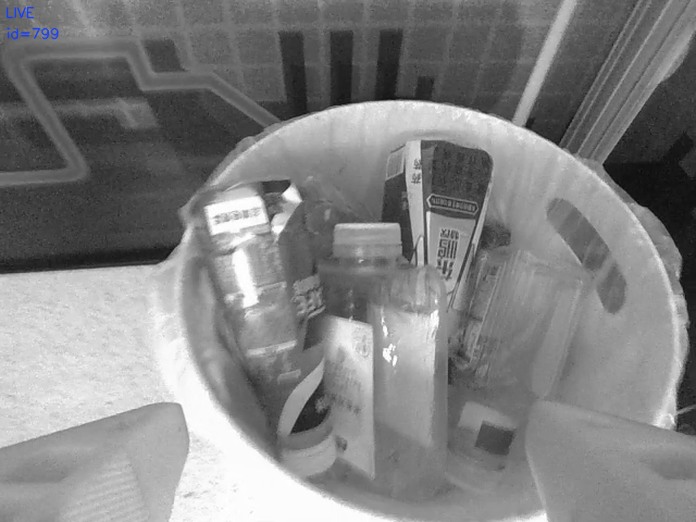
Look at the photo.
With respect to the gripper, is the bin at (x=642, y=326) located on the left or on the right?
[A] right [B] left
A
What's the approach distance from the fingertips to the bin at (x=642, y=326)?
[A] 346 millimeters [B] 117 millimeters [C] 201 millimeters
B
